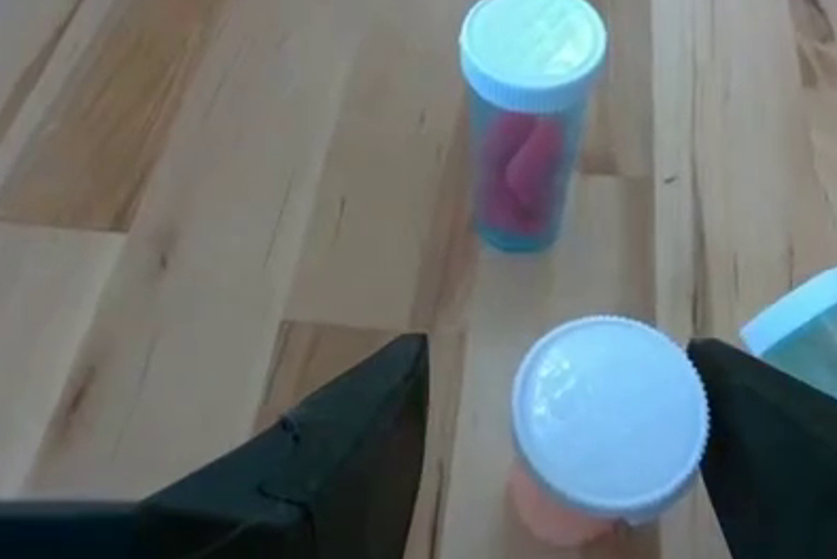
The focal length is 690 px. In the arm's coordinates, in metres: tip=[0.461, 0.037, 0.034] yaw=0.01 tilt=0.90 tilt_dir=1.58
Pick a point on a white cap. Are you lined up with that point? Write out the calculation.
White cap: pixel (534, 32)
Spot straight below the gripper: (572, 370)
Gap right in the picture ≈ -0.005 m
Gap up in the picture ≈ 0.057 m
Picture right, in the arm's axes = (cos(yaw), sin(yaw)) = (cos(0.01), sin(0.01)) = (1.000, 0.010)
Picture up, in the arm's axes = (-sin(yaw), cos(yaw)) = (-0.010, 1.000)
Move = gap right × picture right + gap up × picture up = -0.005 × (1.000, 0.010) + 0.057 × (-0.010, 1.000) = (-0.006, 0.057) m
Target = tip + move = (0.461, 0.037) + (-0.006, 0.057) = (0.455, 0.094) m
Distance to move = √((-0.006)² + 0.057²) = 0.057 m
Lined up (within 0.02 m)? 0.057 ≥ 0.02, so no
